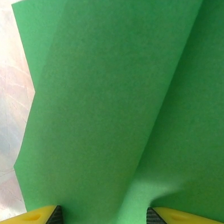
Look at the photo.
In the end effector's frame, what displacement reaches the paper at (112, 109) (millimetres)? No need to be exact. Digits only. Count left and up and forward as positive.
=> (-1, 48, -1)
